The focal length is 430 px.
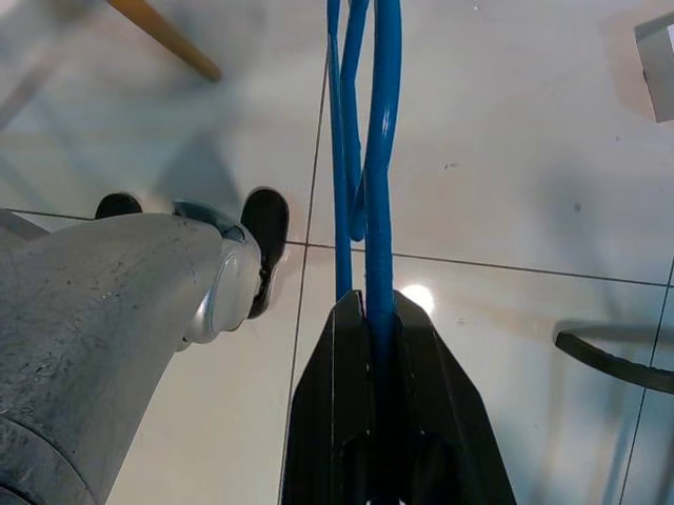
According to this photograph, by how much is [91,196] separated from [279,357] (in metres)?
0.371

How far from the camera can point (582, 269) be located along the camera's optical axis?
0.638m

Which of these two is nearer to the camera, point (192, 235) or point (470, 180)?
point (192, 235)

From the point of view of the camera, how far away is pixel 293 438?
65 millimetres

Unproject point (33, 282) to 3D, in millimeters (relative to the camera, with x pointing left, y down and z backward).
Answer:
(101, 11, -137)

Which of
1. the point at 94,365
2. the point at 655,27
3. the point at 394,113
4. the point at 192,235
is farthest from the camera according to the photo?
the point at 655,27

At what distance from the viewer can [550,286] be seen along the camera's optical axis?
638mm

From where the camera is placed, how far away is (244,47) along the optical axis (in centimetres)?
60.2

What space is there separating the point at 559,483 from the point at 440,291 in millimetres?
372

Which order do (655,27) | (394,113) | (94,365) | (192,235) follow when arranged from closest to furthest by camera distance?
(394,113)
(94,365)
(192,235)
(655,27)

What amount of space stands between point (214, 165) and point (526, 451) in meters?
0.654

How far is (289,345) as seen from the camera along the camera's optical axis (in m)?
0.651

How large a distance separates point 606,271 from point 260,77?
59.2 centimetres

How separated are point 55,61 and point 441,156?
57.4 cm

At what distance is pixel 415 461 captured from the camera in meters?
0.065

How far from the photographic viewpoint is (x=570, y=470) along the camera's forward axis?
2.201 feet

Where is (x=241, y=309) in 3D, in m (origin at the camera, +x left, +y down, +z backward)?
(0.087, 0.054, -0.373)

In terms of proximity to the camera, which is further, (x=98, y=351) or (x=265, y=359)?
(x=265, y=359)

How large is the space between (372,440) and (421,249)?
0.575m

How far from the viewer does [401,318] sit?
0.268 feet

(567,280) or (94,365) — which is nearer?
(94,365)

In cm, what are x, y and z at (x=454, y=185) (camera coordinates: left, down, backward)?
(-16.9, -9.3, -62.1)

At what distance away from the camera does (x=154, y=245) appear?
199 millimetres
